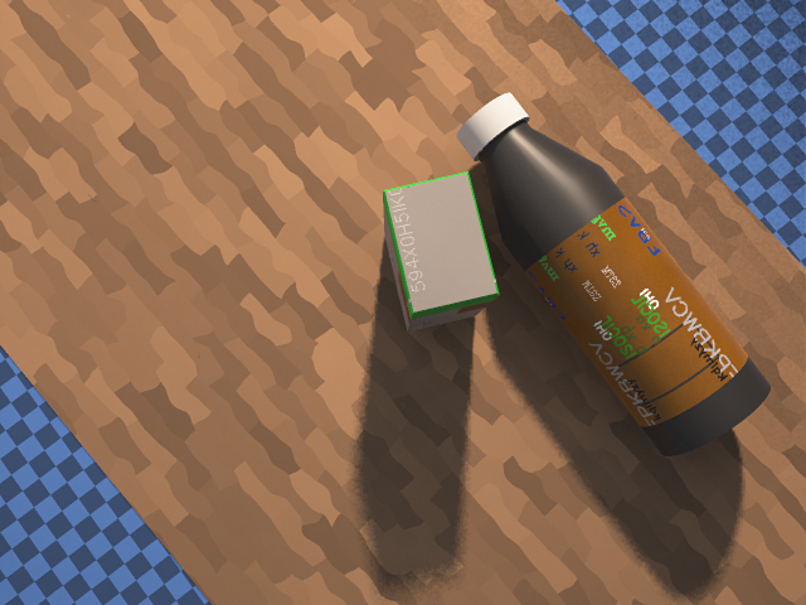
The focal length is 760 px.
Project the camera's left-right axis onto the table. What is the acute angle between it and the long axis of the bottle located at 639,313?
Approximately 54 deg.

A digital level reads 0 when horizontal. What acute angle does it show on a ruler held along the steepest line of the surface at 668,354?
Approximately 16 deg.

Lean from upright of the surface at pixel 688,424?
Approximately 52 deg.

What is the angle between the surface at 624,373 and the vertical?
Approximately 30 deg.

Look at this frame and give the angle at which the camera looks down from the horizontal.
Approximately 83 deg.

